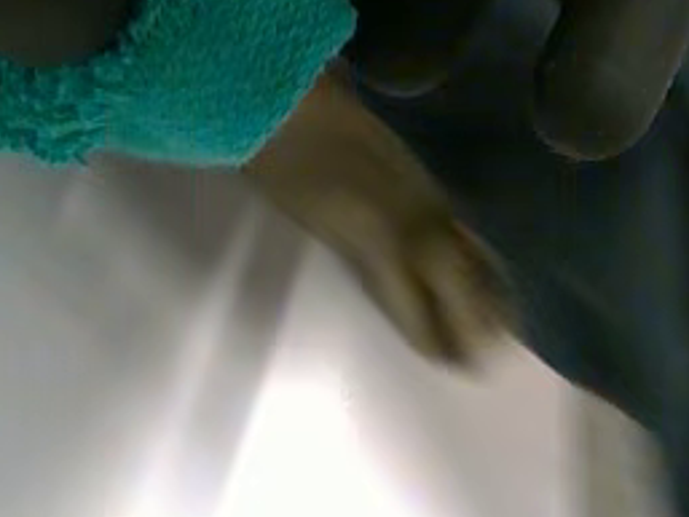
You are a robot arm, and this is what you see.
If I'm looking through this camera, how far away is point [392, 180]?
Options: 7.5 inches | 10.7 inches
10.7 inches
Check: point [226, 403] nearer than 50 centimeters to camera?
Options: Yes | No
Yes
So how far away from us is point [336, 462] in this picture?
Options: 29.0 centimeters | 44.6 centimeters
29.0 centimeters
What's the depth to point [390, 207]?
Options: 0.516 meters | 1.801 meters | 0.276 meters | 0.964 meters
0.276 meters
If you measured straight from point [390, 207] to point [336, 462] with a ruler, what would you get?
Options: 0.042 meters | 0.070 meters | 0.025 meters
0.070 meters
